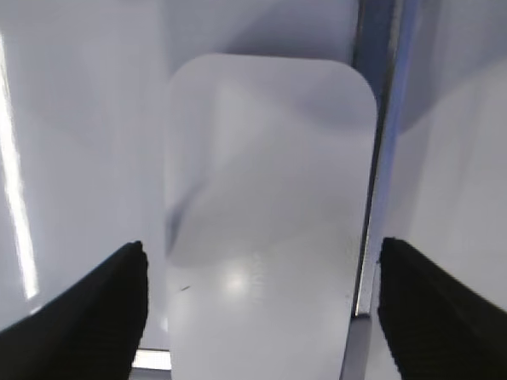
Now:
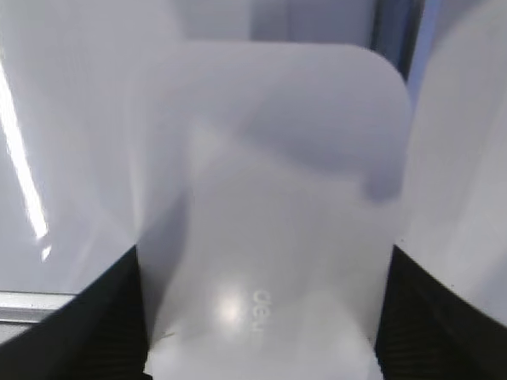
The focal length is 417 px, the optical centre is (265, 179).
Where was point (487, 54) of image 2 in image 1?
[466, 90]
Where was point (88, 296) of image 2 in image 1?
on the gripper
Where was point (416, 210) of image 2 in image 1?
hidden
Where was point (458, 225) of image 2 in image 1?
[452, 264]
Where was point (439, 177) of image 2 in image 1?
[428, 213]
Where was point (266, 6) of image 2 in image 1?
[256, 42]
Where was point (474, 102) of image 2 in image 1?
[456, 137]
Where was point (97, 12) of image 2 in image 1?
[100, 46]
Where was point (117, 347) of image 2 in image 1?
on the gripper
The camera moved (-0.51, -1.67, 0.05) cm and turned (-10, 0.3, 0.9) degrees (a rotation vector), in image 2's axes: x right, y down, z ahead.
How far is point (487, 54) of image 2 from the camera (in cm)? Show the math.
Same point in image 1: (466, 90)
Lens distortion: small
Without the rotation = (466, 90) rotated by (10, -0.3, -0.9) degrees = (472, 7)
Parallax in y = 7 - 54 = -47 px
Pixels from centre = 7 - 179 = -172 px
Depth = (focal length * move down - pixels from centre * move ahead) / parallax = (417 * (-1.67) - (-172) * 0.05) / (-47) = (-696.39 - (-8.6)) / (-47) = -687.79 / (-47) = 14.6 cm
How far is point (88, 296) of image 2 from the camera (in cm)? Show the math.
Same point in image 1: it moves with the camera, so can't triangulate
Depth: about 8.8 cm
